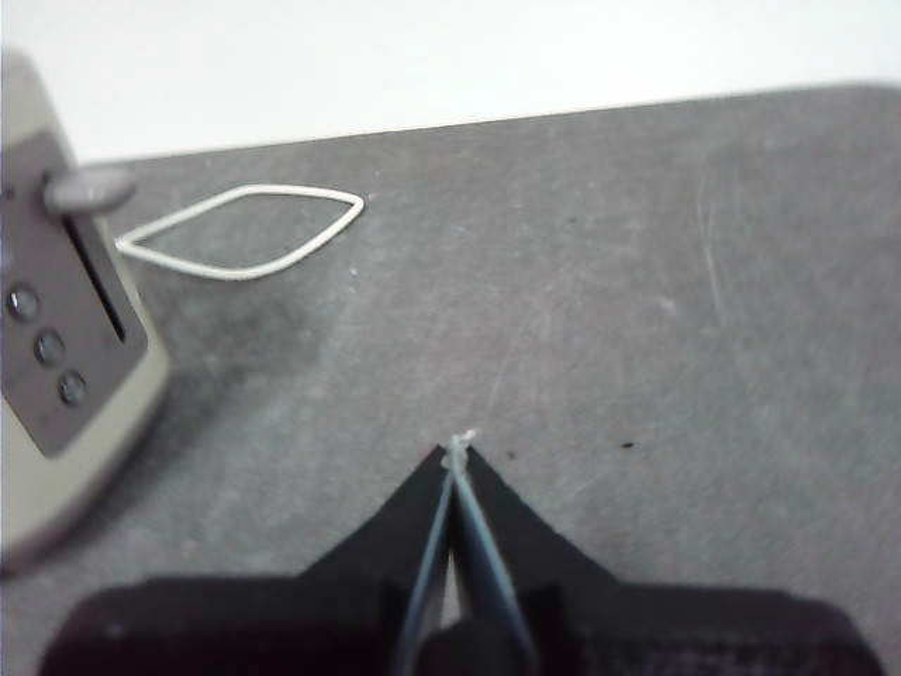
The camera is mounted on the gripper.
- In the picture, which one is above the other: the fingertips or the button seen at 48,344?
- the button seen at 48,344
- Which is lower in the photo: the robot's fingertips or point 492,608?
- point 492,608
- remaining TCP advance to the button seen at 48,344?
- 0.131 m
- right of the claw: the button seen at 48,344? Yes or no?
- no
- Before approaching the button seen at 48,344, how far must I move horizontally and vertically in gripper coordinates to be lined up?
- 0.165 m left, 0.023 m down
